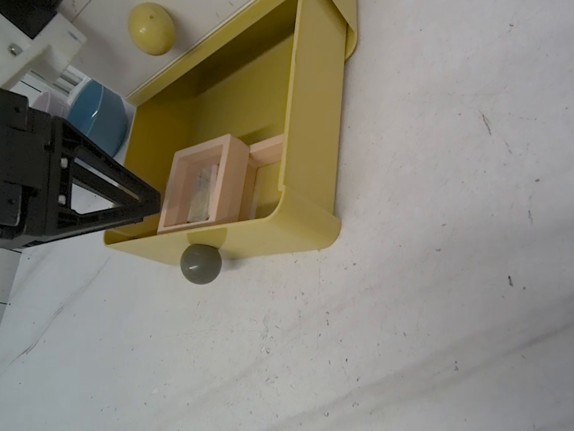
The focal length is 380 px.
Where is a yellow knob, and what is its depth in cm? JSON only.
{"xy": [149, 18], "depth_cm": 24.5}
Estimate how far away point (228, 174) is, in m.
0.278
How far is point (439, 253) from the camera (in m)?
0.213
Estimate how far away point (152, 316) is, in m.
0.352
